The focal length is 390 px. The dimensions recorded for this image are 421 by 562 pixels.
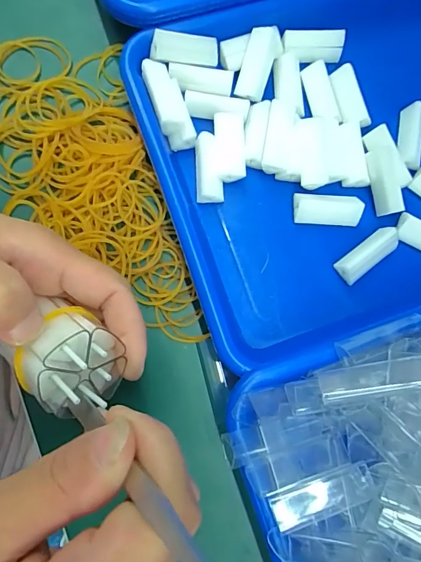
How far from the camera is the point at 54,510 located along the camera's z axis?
0.112 m

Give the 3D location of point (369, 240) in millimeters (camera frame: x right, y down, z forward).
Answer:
(110, -28, 272)

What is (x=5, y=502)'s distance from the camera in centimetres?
11.4

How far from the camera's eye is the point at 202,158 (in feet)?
0.879

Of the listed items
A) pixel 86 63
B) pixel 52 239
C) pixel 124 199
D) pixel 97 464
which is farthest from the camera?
pixel 86 63

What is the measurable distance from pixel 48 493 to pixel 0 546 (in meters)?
0.018

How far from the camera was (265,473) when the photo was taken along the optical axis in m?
0.217

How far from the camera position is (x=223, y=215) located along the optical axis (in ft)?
0.907

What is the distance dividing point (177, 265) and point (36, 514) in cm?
17.3

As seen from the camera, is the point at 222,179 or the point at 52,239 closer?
the point at 52,239

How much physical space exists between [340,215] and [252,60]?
0.424 feet

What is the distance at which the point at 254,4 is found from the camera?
10.97 inches

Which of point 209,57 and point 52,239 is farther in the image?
point 209,57

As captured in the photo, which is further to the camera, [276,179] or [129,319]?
[276,179]

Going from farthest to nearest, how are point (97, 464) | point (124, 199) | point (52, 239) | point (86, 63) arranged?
point (86, 63) > point (124, 199) > point (52, 239) > point (97, 464)

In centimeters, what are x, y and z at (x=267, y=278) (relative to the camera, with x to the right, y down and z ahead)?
(3.9, -0.2, 26.9)

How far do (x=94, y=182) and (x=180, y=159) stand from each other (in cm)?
6.3

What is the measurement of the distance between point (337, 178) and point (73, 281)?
7.71 inches

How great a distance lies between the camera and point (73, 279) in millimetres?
174

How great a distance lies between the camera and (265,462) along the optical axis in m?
0.219

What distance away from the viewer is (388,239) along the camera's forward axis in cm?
26.8

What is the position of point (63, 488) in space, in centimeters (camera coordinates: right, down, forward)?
(-4.2, 5.9, 11.2)

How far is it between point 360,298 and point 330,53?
0.187 m
